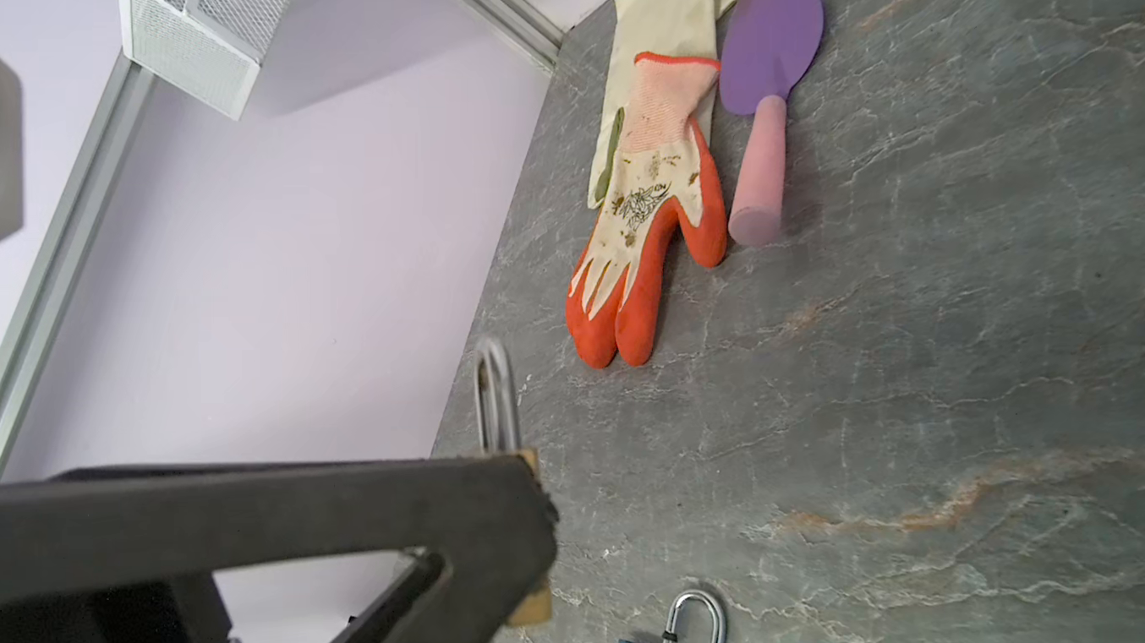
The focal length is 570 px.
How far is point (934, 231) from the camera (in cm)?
25.7
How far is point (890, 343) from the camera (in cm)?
25.8
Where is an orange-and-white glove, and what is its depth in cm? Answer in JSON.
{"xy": [665, 193], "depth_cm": 40.2}
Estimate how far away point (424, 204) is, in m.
0.681
